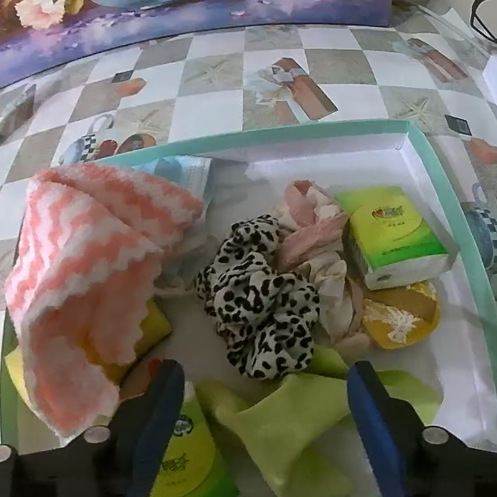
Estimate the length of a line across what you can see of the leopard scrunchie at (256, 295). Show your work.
Actual size ≈ 7.8 cm
Edge pixels: (229, 231), (295, 373)
Size in pixels = √((295 - 229)² + (373 - 231)²) = 157 px
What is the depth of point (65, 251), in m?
0.130
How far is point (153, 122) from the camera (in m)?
0.279
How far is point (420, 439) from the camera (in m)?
0.073
